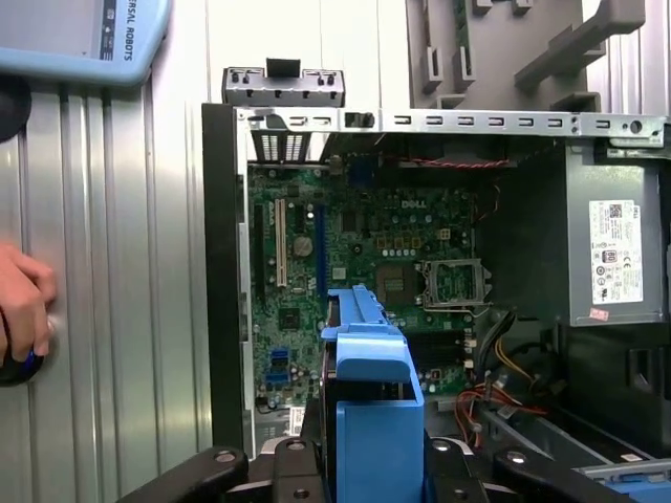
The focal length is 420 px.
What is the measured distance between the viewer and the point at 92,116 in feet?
1.35

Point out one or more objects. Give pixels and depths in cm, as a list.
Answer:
- open PC case [222, 262]: 25.8 cm
- black knob [16, 367]: 36.6 cm
- grey PSU [619, 252]: 31.0 cm
- ribbed table [126, 314]: 41.6 cm
- disk [372, 388]: 10.8 cm

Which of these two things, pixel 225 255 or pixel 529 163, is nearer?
pixel 225 255

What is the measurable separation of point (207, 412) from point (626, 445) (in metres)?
0.39

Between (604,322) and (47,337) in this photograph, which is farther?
(47,337)

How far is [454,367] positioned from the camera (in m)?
0.44

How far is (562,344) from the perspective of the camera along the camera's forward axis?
460 mm

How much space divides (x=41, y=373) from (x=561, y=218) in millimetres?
492

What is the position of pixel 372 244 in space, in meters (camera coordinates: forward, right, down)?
(0.429, 0.038, -0.013)

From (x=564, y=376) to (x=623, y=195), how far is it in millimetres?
234

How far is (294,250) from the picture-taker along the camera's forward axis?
41.6 cm

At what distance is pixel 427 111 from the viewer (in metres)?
0.27

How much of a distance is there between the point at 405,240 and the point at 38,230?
1.205 feet

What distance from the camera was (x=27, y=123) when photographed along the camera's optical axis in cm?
40.3

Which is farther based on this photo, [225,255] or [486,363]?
[486,363]

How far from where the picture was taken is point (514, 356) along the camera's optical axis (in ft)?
1.51

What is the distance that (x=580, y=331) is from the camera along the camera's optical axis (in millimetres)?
431

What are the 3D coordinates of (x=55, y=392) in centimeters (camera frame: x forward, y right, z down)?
(40.7, -27.9, 13.4)
